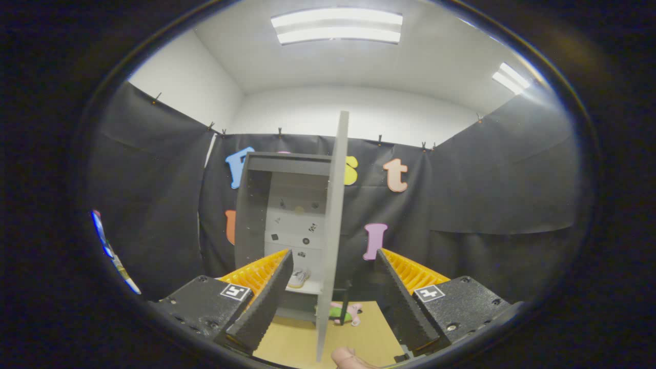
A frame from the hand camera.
[INFO] camera-nearest of the cabinet @ (279, 205) and the spot at (361, 266): cabinet @ (279, 205)
[INFO] depth to the spot at (254, 125) (millimetres): 1590
[INFO] Euclidean the spot at (361, 266)–the cabinet @ (279, 205) (millimetres): 726
[INFO] closest to lens, the spot at (414, 190) or the spot at (465, 242): spot at (465, 242)
[INFO] the spot at (463, 261) camera depth (millimetres): 671
[INFO] z offset the spot at (298, 128) from the spot at (349, 162) (millimetres): 360
[INFO] spatial distance the spot at (465, 242) to the spot at (254, 125) (millimetres): 2208
